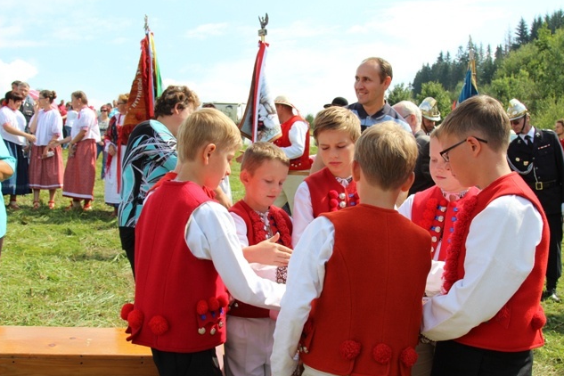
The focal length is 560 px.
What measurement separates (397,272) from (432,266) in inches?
16.5

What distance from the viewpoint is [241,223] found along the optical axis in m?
2.62

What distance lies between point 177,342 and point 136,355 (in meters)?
0.76

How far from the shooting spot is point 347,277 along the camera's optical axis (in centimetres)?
191

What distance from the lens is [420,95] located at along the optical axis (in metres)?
60.9

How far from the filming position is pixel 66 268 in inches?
242

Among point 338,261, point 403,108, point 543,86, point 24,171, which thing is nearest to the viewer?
point 338,261

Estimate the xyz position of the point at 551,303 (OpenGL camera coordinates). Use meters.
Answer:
(2.71, -1.16, -5.62)

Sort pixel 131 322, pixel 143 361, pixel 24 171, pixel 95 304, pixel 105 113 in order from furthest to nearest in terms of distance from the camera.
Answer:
1. pixel 105 113
2. pixel 24 171
3. pixel 95 304
4. pixel 143 361
5. pixel 131 322

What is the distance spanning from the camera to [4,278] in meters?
5.71

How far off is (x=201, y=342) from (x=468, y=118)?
133 cm

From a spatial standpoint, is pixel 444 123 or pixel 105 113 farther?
pixel 105 113

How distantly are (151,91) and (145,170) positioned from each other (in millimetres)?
1254

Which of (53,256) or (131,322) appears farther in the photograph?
(53,256)

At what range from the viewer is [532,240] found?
1842 millimetres

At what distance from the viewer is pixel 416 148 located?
2.04 m

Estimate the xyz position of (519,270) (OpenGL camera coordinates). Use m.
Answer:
(0.77, -0.27, -1.82)

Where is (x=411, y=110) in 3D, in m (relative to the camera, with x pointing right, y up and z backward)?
(1.38, 0.83, -5.97)

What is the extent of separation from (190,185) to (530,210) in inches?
49.1

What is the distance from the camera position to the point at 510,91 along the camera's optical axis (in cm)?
6497

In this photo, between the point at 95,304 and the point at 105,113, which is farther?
the point at 105,113

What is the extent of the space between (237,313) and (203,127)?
0.87 m

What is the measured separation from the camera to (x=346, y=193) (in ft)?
9.42
